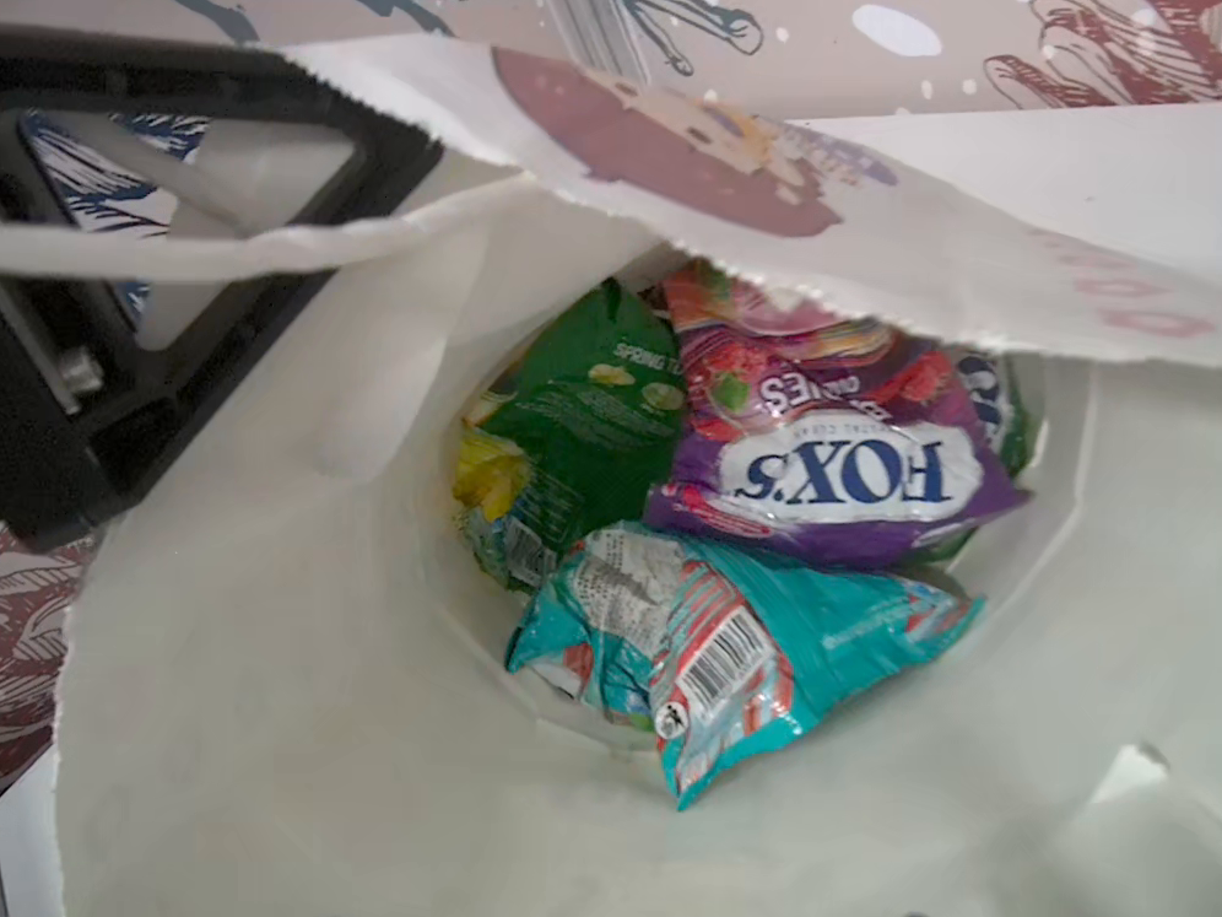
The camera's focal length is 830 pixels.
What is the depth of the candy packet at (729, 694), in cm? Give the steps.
Actual size ≈ 7.2 cm
Edges: (712, 780), (758, 552)
Size in the image = √((758 - 712)² + (780 - 552)²) = 233 px
Distance from the camera = focal length × actual size / size in the image = 830 × 7.2 / 233 = 25.6 cm
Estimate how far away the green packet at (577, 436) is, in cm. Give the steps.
Actual size ≈ 11.5 cm
Edges: (470, 544), (675, 339)
Size in the image = √((675 - 470)² + (544 - 339)²) = 290 px
Distance from the camera = focal length × actual size / size in the image = 830 × 11.5 / 290 = 32.9 cm
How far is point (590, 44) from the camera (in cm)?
73.2
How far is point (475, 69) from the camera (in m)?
0.14
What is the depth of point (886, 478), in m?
0.28
